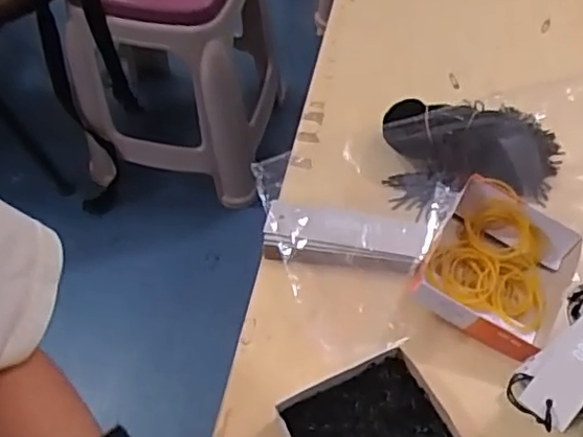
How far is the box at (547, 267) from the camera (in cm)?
47.9
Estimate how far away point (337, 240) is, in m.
0.485
